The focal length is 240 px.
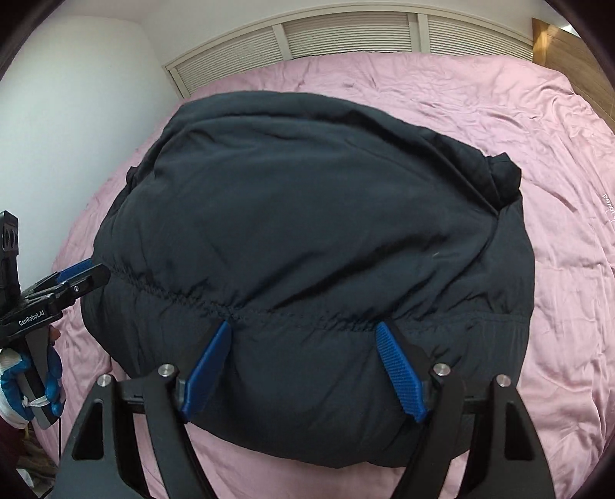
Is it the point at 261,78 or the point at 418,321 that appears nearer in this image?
the point at 418,321

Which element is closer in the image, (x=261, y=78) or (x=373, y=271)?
(x=373, y=271)

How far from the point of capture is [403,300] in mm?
111

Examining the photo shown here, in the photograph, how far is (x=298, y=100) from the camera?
14.3 centimetres

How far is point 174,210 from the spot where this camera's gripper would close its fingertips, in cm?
10.7

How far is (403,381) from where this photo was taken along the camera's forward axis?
73 millimetres

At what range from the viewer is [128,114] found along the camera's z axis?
33.25 inches

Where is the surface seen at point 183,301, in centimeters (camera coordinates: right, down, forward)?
(-7.1, 2.5, 12.3)

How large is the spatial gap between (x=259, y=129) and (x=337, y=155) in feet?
0.185

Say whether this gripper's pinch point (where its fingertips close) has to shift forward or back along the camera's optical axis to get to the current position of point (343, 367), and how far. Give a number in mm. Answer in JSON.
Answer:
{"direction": "back", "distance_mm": 30}

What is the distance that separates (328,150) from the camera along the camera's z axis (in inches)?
5.11

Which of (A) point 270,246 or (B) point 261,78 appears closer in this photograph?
(A) point 270,246

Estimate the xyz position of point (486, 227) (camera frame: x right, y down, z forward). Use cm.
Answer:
(12.7, -2.1, 12.8)

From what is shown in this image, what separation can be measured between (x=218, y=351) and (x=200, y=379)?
0.021 m

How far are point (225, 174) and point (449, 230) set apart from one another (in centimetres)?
13.8

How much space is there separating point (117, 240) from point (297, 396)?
174 millimetres

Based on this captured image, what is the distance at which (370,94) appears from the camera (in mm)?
487

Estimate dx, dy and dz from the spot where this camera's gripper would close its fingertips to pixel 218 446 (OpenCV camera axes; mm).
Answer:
(-84, 144, 31)

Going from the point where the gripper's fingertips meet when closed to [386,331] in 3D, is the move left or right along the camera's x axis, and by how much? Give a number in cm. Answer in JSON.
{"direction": "right", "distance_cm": 3.5}

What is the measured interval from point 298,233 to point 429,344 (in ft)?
0.287

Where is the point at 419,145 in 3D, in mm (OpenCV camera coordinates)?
(78, -77, 134)

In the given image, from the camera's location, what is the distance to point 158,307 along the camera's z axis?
0.124 metres

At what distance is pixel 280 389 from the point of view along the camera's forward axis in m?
0.097

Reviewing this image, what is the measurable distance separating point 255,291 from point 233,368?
0.136ft

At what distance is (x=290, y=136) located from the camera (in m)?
0.136

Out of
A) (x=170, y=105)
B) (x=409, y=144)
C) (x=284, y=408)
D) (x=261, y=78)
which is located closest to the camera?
(x=284, y=408)

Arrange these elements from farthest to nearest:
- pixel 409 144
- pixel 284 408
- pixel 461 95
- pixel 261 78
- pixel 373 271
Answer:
1. pixel 261 78
2. pixel 461 95
3. pixel 409 144
4. pixel 373 271
5. pixel 284 408
